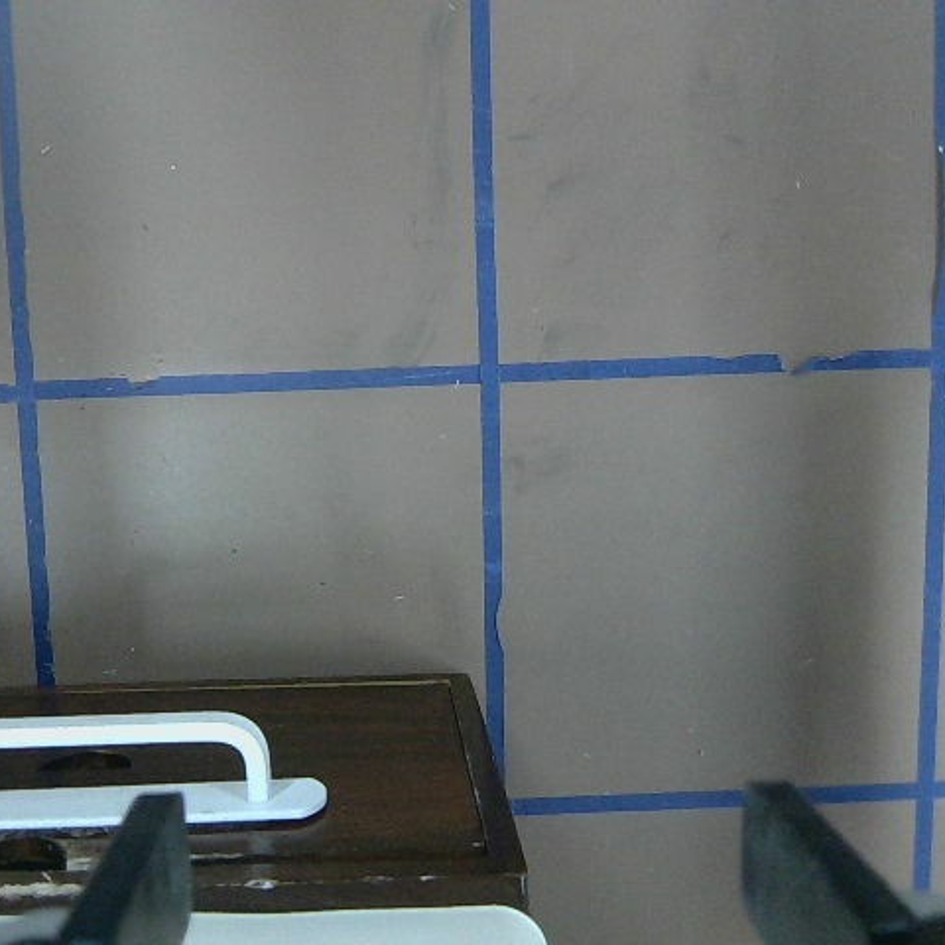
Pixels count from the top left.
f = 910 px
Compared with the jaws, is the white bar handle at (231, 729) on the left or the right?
Left
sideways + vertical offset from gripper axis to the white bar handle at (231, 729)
7.4 cm to the left, 5.8 cm down
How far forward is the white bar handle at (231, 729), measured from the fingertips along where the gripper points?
18.2 cm
